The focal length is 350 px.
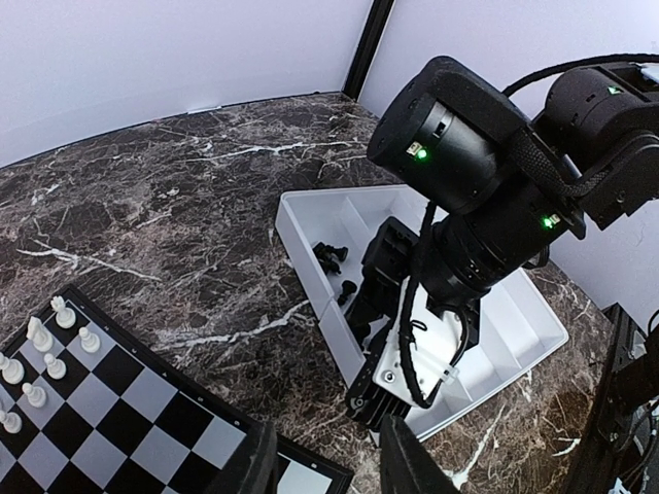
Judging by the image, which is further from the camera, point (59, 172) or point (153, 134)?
point (153, 134)

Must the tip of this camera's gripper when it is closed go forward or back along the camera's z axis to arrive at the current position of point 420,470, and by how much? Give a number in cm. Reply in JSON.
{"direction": "back", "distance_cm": 2.9}

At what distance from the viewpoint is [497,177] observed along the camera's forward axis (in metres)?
0.16

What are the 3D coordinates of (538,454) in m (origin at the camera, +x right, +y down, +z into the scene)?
(0.223, 0.211, 0.272)

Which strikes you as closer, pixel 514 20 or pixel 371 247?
pixel 371 247

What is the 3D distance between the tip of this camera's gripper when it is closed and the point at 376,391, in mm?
103

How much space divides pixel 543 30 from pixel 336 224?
1.627 feet

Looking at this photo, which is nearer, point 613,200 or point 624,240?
point 613,200

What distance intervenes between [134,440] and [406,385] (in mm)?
186

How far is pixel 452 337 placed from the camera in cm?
20.7

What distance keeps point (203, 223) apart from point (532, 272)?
0.46 metres

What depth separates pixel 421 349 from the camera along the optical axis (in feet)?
0.63

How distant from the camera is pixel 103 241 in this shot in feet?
1.03

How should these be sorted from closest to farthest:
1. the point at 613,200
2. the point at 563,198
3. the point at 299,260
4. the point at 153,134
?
the point at 613,200 < the point at 563,198 < the point at 299,260 < the point at 153,134

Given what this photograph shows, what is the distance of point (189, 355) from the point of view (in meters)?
0.27

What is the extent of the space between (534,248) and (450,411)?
17.9 cm

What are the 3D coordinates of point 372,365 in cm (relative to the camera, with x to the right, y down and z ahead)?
(3.0, 7.0, 20.1)

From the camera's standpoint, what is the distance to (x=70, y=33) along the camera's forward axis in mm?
317

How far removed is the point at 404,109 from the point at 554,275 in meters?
0.47

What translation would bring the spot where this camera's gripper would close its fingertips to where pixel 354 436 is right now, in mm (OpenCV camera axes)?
(25, 98, 164)

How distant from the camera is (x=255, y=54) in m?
0.55

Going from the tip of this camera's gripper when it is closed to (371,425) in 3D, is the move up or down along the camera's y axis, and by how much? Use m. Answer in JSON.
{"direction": "down", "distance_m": 0.046}

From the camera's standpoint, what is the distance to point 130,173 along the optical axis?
38.9 cm

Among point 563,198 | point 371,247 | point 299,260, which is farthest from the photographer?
point 299,260

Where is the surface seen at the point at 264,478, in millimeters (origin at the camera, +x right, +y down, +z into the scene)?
(-12, 50, 65)

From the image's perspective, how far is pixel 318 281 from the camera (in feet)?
1.02

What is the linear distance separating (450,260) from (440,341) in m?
0.05
